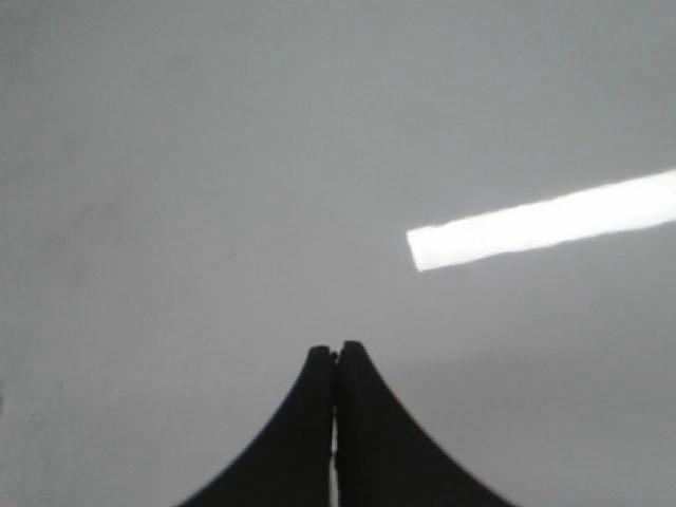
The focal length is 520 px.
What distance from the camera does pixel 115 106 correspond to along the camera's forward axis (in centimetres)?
40.6

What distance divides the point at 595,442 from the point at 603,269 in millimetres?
77

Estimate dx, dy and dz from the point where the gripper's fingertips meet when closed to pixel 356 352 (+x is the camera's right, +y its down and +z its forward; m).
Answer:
(0.002, -0.009, -0.008)

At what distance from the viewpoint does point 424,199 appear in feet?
0.94

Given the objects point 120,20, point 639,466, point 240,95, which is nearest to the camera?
point 639,466

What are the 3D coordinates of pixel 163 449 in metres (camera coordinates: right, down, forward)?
(-0.097, 0.112, 0.282)

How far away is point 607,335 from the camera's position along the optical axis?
0.762 ft

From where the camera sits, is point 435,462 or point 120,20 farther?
point 120,20

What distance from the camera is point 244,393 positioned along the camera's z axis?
27.8cm

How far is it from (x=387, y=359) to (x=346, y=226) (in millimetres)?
80

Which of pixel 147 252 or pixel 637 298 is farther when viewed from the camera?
pixel 147 252

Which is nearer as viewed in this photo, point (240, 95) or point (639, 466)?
point (639, 466)

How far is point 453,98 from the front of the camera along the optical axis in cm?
30.5

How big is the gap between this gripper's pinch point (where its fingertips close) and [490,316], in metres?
0.15

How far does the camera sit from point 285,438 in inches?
3.02

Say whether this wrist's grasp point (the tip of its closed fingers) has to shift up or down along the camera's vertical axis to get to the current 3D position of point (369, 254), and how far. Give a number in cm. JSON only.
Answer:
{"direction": "up", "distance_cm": 2.5}

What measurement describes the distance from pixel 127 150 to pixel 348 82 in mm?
172

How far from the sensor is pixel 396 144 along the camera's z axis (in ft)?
1.01

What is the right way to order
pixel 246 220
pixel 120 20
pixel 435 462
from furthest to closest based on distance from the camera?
pixel 120 20 → pixel 246 220 → pixel 435 462

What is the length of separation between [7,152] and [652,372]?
473 mm

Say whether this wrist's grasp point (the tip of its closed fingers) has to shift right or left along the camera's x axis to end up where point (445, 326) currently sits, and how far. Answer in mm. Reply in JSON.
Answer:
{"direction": "right", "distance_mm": 50}

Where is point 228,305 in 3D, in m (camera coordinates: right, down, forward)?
(-0.066, 0.037, 0.303)

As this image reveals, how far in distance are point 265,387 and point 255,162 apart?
0.14 meters

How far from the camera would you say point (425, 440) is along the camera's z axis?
0.08 metres

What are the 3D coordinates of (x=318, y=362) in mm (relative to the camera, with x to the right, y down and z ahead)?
(-5, 24, 103)

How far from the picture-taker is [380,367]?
0.852ft

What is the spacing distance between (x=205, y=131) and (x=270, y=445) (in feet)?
1.05
